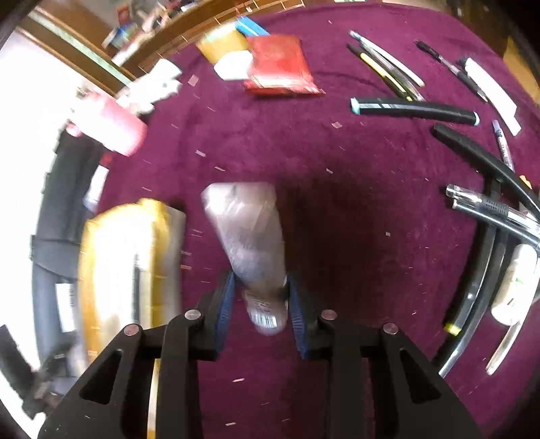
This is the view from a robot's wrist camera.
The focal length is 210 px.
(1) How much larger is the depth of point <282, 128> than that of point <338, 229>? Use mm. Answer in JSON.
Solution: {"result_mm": 47}
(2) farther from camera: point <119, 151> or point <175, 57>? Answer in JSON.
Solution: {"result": "point <175, 57>"}
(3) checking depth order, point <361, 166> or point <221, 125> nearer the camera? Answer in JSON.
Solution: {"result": "point <361, 166>"}
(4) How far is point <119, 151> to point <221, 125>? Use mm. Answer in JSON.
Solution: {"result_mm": 236}
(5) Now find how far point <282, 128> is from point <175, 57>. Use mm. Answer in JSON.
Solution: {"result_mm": 531}
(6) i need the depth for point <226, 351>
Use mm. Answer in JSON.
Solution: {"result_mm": 158}
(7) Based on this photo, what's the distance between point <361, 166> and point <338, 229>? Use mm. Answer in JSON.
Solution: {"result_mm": 58}
